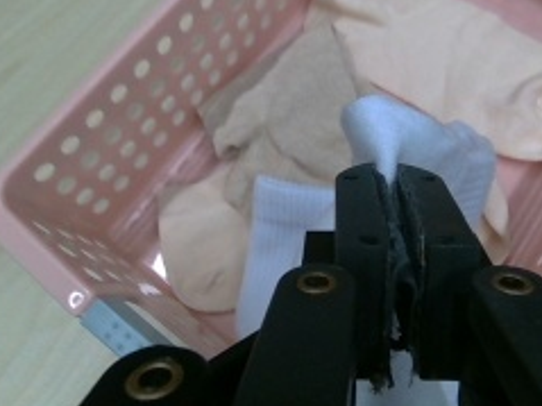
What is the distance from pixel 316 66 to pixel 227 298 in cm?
13.0

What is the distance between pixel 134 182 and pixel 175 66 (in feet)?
0.216

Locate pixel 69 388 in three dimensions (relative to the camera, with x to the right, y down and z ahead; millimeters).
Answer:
(-99, 92, 265)

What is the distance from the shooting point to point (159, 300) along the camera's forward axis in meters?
0.239

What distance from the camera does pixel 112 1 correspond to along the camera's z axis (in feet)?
1.086

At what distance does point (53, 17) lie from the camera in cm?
33.4

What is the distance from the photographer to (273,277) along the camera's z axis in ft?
0.791

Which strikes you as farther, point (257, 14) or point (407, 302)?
point (257, 14)

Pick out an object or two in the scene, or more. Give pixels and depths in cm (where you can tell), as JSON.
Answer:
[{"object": "basket", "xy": [89, 153], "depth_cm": 23.6}, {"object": "peach sock", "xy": [463, 55], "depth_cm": 27.6}, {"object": "tan sock", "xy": [286, 114], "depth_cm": 25.8}, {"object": "white sock", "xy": [429, 153]}]

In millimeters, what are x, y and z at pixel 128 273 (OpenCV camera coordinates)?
(-65, 32, 242)

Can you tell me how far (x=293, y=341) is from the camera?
0.063 m

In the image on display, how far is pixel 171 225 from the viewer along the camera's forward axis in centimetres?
26.8

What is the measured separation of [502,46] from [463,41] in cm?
2.3

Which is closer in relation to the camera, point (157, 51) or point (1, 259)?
point (157, 51)

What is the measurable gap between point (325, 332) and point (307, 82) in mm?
213

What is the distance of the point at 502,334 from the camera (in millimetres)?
60

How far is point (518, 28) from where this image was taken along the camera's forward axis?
279 millimetres
